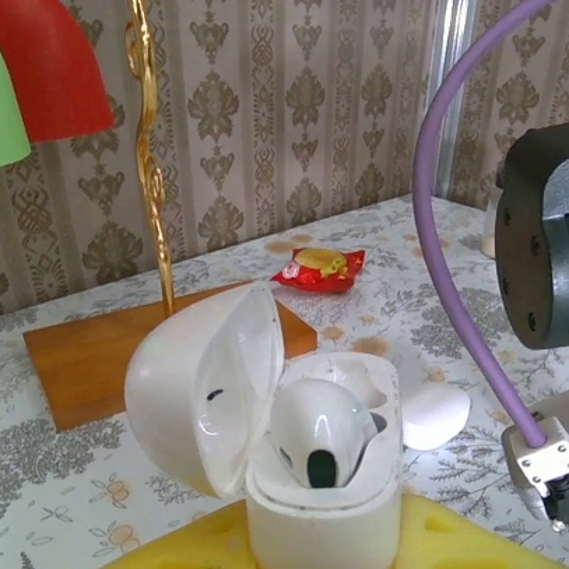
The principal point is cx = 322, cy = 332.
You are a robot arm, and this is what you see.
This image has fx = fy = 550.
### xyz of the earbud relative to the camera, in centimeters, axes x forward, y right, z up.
(6.6, 0.0, -1.2)

